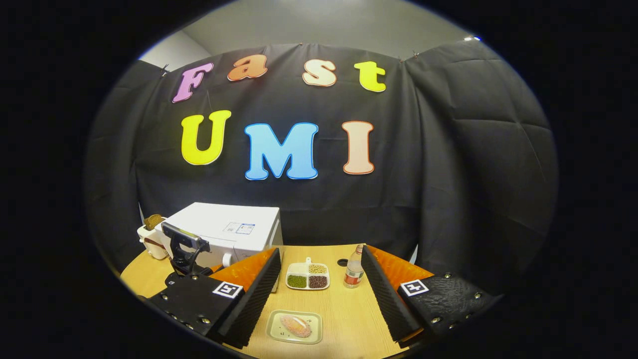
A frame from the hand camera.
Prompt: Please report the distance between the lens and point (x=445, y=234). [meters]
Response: around 0.53 m

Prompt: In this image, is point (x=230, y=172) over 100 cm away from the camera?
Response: no

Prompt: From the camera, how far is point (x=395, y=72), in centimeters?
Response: around 71 cm

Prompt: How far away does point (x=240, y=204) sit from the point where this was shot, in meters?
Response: around 0.73 m

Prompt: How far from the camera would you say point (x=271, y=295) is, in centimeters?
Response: around 39 cm

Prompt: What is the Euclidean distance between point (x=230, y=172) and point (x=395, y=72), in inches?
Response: around 48 in

